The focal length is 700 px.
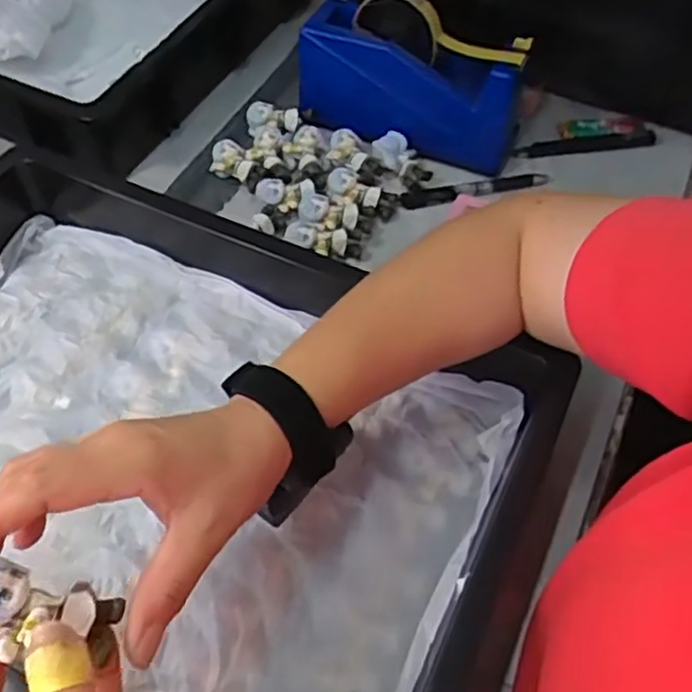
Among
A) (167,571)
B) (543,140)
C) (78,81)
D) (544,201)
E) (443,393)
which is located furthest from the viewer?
(78,81)

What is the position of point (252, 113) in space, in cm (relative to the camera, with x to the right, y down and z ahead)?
(-8.4, -20.8, 62.1)

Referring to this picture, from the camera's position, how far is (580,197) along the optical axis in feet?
1.213

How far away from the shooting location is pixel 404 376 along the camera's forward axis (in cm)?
37.0

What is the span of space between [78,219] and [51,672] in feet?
1.328

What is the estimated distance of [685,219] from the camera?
0.327m

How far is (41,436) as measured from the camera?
1.443ft

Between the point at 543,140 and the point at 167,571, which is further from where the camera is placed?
the point at 543,140

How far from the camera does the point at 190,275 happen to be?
513 millimetres

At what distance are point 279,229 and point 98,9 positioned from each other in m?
0.342

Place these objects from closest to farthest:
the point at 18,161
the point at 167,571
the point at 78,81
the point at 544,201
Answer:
the point at 167,571, the point at 544,201, the point at 18,161, the point at 78,81

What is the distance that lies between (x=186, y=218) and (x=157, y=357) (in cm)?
10.0

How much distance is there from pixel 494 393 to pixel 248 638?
0.681 ft

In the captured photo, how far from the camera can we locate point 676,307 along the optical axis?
0.330 metres

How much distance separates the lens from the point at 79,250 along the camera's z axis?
1.756ft

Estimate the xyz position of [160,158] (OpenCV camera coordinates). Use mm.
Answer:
(-170, -172, 631)

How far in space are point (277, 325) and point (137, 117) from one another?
0.932 ft

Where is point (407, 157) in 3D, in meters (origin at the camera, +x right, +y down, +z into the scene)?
(0.051, -0.158, 0.586)

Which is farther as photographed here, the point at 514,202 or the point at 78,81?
the point at 78,81

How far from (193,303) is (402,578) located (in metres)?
0.243

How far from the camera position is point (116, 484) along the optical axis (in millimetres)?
272

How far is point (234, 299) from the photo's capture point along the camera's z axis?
1.655 ft

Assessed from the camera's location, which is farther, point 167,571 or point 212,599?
point 212,599
